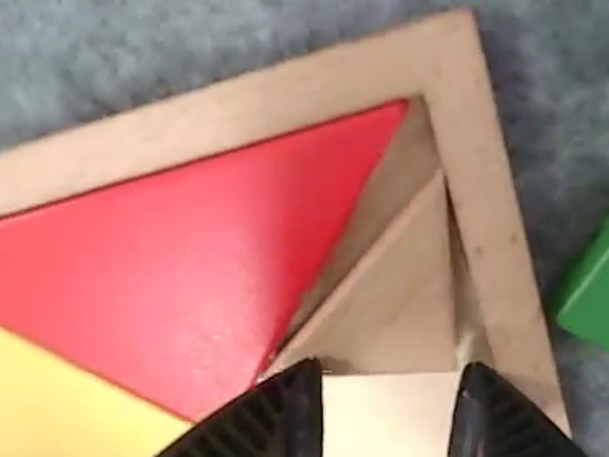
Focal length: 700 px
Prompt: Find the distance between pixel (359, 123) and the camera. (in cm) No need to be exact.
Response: 11 cm

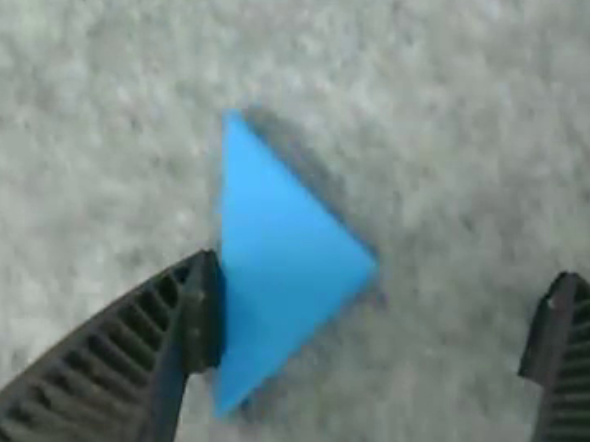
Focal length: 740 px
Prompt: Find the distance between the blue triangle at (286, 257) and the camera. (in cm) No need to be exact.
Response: 12 cm

